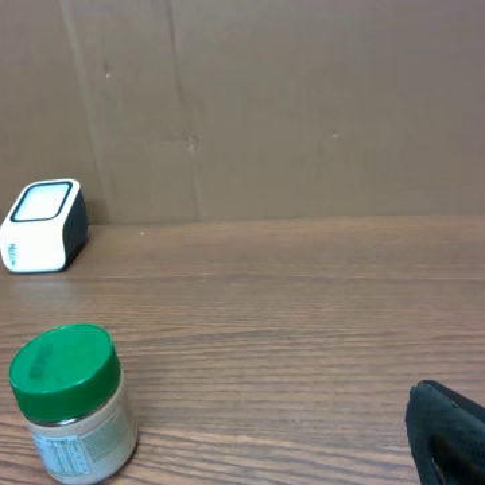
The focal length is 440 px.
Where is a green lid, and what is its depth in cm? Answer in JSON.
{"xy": [63, 369], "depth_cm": 26.4}
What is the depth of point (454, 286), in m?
0.430
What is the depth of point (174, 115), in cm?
60.0
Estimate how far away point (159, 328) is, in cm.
43.3
